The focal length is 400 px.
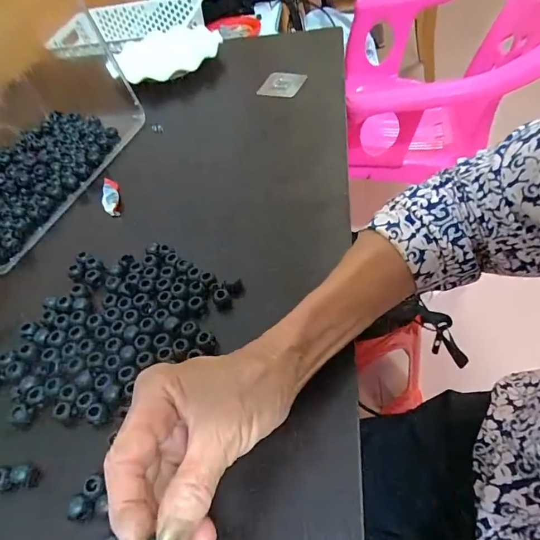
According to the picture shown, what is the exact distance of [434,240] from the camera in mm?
311

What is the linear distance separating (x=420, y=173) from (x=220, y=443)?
3.078ft

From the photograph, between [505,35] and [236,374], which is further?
[505,35]

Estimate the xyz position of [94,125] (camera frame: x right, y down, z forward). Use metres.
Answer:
(-0.239, -0.197, 0.549)

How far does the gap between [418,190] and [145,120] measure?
1.319 feet

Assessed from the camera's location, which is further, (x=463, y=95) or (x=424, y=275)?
(x=463, y=95)

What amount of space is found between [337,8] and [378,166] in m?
1.055

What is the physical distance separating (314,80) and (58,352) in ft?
2.504

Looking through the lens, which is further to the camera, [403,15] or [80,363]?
[403,15]

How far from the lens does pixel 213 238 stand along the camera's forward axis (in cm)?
76.1

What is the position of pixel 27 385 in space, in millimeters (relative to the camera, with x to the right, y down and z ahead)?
(-188, 90, 312)

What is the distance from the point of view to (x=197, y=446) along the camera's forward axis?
20.3 centimetres

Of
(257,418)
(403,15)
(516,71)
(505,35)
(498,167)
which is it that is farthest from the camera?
(403,15)

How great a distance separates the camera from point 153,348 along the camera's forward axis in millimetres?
318

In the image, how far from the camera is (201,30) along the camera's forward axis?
0.696 metres

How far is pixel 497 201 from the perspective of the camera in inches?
11.52

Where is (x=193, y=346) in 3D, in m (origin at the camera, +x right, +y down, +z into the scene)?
(-0.060, 0.060, 0.315)

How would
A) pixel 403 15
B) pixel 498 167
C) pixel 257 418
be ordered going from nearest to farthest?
pixel 257 418
pixel 498 167
pixel 403 15

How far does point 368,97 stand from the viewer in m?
0.764

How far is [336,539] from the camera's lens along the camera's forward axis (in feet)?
0.769

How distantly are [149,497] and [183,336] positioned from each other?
0.135 metres

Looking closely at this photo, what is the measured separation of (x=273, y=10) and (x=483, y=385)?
1051 mm

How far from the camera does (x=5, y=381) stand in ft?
1.051
